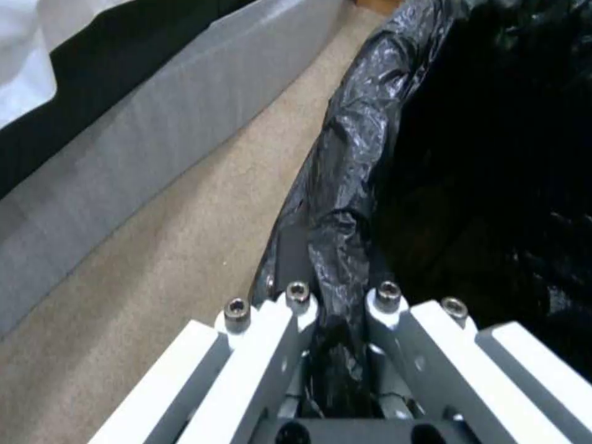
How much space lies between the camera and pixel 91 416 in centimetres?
38.8

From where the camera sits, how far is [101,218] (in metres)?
0.479

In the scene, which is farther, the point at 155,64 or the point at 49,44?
the point at 155,64

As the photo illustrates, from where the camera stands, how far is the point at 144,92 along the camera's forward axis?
44.1 cm

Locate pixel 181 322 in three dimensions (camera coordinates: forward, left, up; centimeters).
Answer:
(46.1, 17.5, -11.5)

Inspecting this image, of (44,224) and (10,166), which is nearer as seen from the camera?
(10,166)

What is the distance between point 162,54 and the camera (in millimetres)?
442

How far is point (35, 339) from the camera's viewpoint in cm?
42.3

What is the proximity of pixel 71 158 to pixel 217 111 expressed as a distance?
0.862 feet

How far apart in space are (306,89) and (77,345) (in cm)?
62.8

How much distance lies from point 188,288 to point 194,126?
22.4 centimetres

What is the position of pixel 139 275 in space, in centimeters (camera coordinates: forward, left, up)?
(48.8, 25.4, -6.5)

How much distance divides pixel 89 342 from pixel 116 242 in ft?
0.428

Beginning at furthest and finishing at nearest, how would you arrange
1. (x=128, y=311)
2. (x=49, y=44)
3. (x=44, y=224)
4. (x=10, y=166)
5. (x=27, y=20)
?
(x=128, y=311) > (x=44, y=224) > (x=10, y=166) > (x=49, y=44) > (x=27, y=20)

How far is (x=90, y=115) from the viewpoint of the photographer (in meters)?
0.368

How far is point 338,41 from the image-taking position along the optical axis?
3.011 feet

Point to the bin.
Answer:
(345, 184)

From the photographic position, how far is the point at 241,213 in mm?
573
